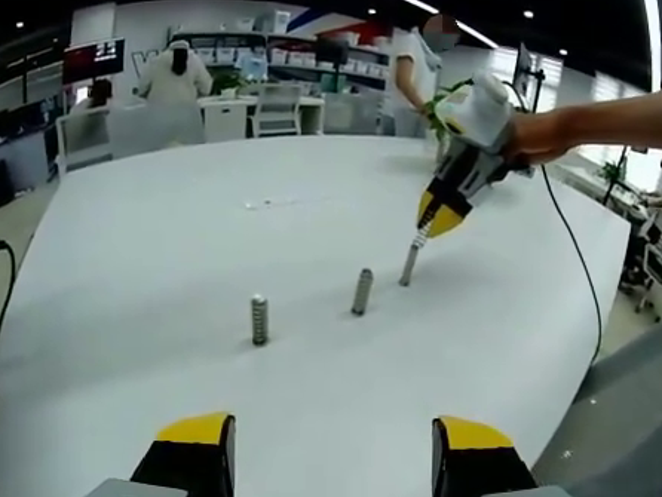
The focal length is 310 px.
Measured from the camera, the closer of the spot at (x=453, y=153) and the spot at (x=251, y=165) is the spot at (x=453, y=153).
The camera is separated from the spot at (x=307, y=343) by 12.1 inches.
The spot at (x=569, y=205) appears at a camera distance of 41.2 inches.
